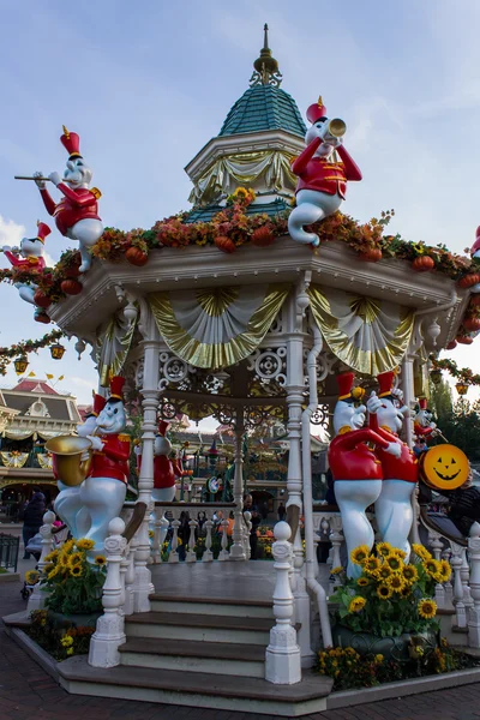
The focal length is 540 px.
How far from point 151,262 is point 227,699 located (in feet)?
14.9

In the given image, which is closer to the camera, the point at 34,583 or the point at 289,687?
the point at 289,687

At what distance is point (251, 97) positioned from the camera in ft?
34.8

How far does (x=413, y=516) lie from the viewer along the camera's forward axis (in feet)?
21.0

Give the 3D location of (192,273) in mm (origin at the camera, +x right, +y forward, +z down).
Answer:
(-563, 6395, -1033)

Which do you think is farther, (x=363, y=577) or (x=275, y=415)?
(x=275, y=415)

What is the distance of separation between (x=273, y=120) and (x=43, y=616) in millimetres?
8580

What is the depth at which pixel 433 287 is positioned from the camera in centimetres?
689

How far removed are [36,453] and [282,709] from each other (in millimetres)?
41093

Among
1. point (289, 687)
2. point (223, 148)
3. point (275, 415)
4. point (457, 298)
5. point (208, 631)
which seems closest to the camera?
point (289, 687)

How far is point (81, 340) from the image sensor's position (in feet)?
29.4

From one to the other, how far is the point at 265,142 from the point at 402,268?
162 inches

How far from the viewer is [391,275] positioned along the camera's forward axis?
657 centimetres

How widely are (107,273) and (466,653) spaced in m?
5.91

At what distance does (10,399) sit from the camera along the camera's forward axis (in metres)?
47.2

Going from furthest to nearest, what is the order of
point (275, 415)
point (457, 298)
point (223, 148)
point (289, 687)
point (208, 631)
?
point (275, 415), point (223, 148), point (457, 298), point (208, 631), point (289, 687)

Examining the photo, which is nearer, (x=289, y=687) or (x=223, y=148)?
(x=289, y=687)

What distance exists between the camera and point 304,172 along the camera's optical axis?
6.01 metres

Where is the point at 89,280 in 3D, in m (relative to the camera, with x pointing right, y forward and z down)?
(-2.00, 7.14, -1.06)

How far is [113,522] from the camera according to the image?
18.2 ft

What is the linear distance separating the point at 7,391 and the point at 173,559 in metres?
42.6

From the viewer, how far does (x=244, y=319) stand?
6.43m

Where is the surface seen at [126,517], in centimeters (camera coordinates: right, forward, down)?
(-149, 709, 208)
